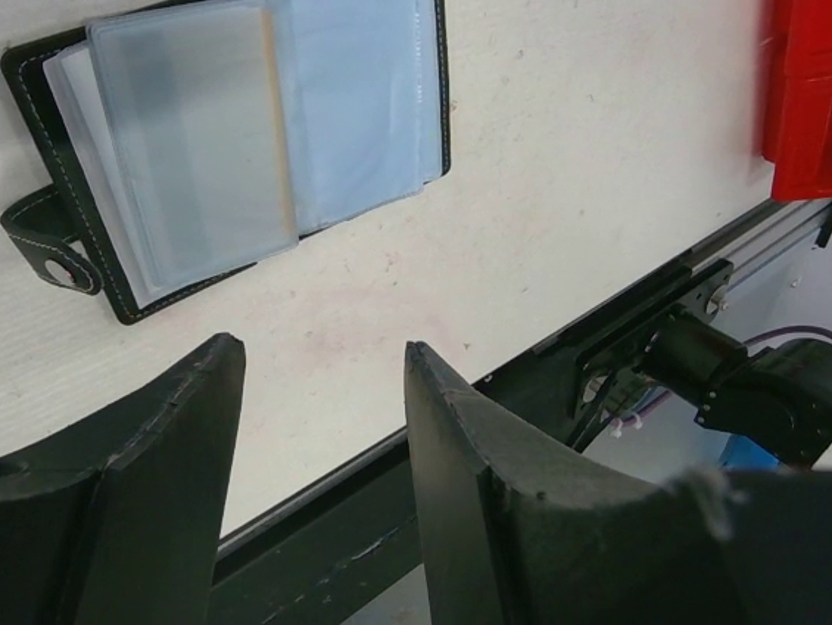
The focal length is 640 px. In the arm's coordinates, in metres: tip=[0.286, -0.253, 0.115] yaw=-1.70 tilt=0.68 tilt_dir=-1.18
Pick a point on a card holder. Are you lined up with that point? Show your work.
Card holder: at (230, 208)
Going straight down, the gripper lands at: (165, 201)
Gap right in the image: about 0.023 m
Gap up in the image: about -0.009 m
Image right, in the arm's axes = (cos(yaw), sin(yaw)) = (cos(-1.70), sin(-1.70)) = (-0.129, -0.992)
Image up, in the arm's axes = (-sin(yaw), cos(yaw)) = (0.992, -0.129)
Move = gap right * image right + gap up * image up = 0.023 * (-0.129, -0.992) + (-0.009) * (0.992, -0.129) = (-0.012, -0.022) m
Goal = tip + move = (0.286, -0.253) + (-0.012, -0.022) = (0.274, -0.275) m
Distance to move = sqrt((-0.012)^2 + (-0.022)^2) = 0.025 m
Lined up (within 0.02 m)? 0.025 >= 0.02, so no
